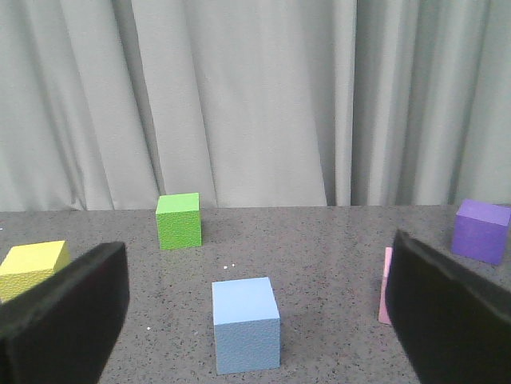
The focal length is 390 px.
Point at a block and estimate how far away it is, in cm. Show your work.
Position in the image: (245, 312)
Endpoints: (214, 327), (280, 323)
Size in pixels = sqrt((280 - 214)^2 + (327 - 323)^2) = 66 px
Actual size: about 5.9 cm
Distance = focal length * actual size / size in pixels = 390 * 5.9 / 66 = 34.9 cm
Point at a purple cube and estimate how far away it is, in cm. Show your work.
Position in the image: (480, 239)
Endpoints: (475, 258), (486, 203)
Size in pixels = sqrt((486 - 475)^2 + (258 - 203)^2) = 56 px
Actual size: about 7.8 cm
Distance = focal length * actual size / size in pixels = 390 * 7.8 / 56 = 54.3 cm
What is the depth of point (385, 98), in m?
0.646
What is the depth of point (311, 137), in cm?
65.3
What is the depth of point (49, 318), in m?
0.068
